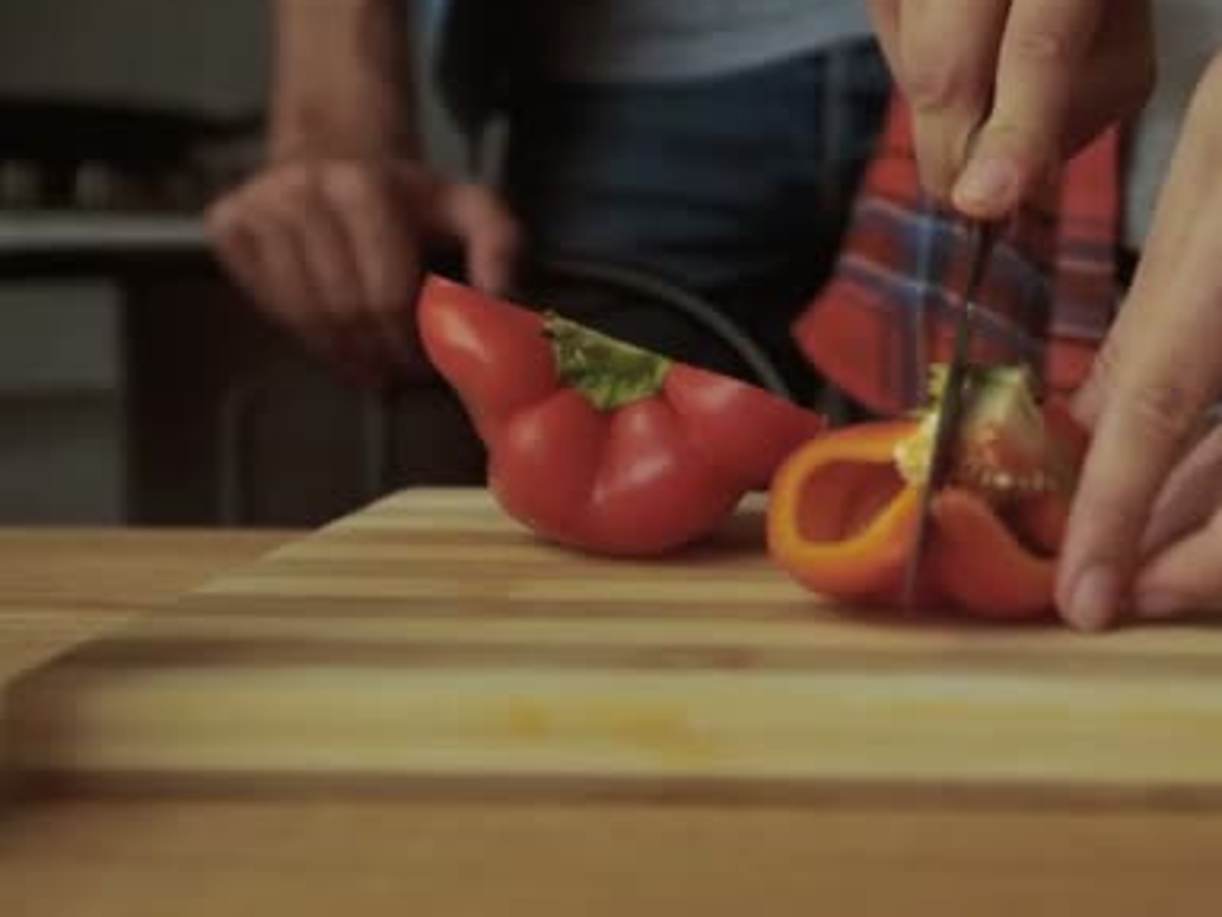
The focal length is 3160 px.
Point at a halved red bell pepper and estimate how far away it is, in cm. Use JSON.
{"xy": [603, 425], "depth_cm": 76.7}
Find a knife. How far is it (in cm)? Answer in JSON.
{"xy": [946, 412], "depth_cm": 69.1}
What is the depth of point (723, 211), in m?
1.02
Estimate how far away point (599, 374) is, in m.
0.78
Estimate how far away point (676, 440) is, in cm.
75.4
